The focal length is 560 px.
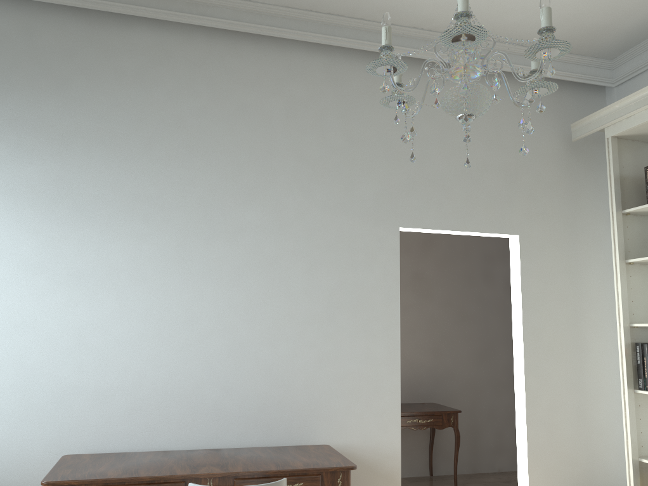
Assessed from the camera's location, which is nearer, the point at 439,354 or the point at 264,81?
the point at 264,81

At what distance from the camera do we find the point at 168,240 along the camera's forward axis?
331cm

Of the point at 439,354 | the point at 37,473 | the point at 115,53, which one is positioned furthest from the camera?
the point at 439,354

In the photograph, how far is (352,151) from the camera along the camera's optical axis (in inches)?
146

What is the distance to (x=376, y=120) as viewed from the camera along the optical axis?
3.79 meters

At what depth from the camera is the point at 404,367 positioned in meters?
5.30

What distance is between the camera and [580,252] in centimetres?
406

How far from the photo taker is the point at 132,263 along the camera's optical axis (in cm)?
324

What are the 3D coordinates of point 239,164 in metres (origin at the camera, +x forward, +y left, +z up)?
(3.49, 0.53, 0.49)

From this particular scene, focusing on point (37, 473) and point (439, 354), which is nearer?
point (37, 473)

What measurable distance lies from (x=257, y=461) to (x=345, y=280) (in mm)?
1226

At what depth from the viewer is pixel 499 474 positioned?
17.4 feet

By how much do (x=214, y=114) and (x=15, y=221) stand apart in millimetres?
1289

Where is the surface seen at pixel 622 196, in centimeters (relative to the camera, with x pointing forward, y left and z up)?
(373, -198, 31)

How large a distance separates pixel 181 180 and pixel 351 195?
3.52 ft

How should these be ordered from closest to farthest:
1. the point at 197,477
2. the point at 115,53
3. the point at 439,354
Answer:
1. the point at 197,477
2. the point at 115,53
3. the point at 439,354

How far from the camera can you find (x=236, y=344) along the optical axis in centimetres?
333

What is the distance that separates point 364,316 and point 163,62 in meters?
2.01

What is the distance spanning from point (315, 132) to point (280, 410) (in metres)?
1.75

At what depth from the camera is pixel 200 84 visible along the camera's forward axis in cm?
350

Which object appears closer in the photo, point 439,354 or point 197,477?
point 197,477

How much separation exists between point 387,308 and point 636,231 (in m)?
1.74

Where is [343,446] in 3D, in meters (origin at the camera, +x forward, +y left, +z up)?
(3.41, -0.12, -1.24)
